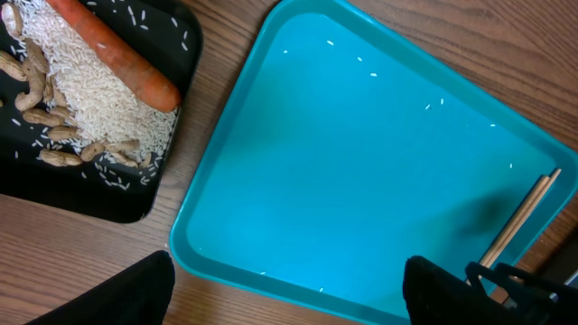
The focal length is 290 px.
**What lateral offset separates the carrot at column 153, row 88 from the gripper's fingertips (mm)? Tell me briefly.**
That's 105 mm left.

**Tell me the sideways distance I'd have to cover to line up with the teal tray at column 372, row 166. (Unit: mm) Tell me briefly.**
89 mm right, approximately.

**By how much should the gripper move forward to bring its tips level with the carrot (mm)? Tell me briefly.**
Estimated 158 mm.

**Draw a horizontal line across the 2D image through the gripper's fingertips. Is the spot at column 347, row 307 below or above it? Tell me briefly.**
The spot at column 347, row 307 appears below the gripper's fingertips in the 2D image.

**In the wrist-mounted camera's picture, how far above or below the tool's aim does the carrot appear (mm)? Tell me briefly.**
Offset is 24 mm up.

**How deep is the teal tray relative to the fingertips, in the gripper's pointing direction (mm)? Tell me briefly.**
211 mm in the pointing direction.

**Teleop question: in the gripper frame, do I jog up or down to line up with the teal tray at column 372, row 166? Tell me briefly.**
Move down.

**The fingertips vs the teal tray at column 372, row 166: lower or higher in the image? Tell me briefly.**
In the image, the fingertips appear lower than the teal tray at column 372, row 166.

